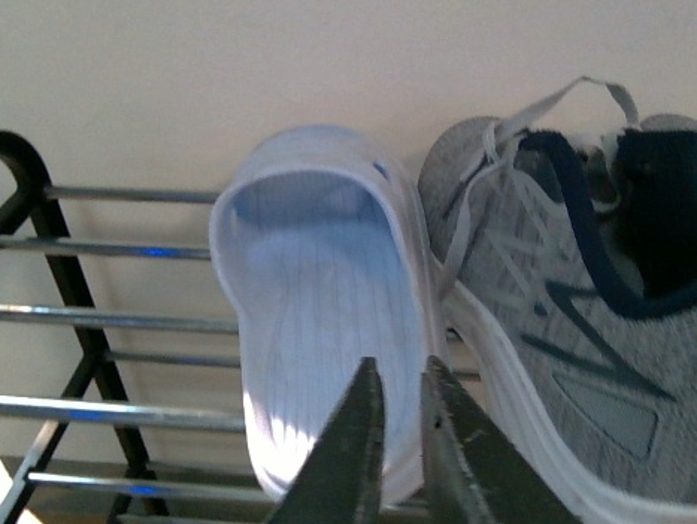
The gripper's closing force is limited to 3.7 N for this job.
(1) How far away does the spot at pixel (79, 124) sit from the point where this was shot (centimetres)? Just the number.
Solution: 37.9
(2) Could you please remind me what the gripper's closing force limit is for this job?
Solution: 3.7 N
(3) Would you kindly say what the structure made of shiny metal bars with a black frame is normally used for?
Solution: Storing footwear
(4) what's the gap in depth from the pale blue slipper at (323, 323) to the spot at pixel (33, 0)
In centimetres, please. Just the number.
Solution: 10.6
(5) How far is the grey knit sneaker at (575, 323) from the spot at pixel (323, 344) (centimetres)? Just the number.
Solution: 9.3
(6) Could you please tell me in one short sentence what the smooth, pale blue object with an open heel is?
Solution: It is a slip-on slipper.
(7) The grey knit sneaker at (575, 323) is how far from the camera (centimetres)? Just the number.
Solution: 15.8
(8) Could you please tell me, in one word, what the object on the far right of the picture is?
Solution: Sneaker
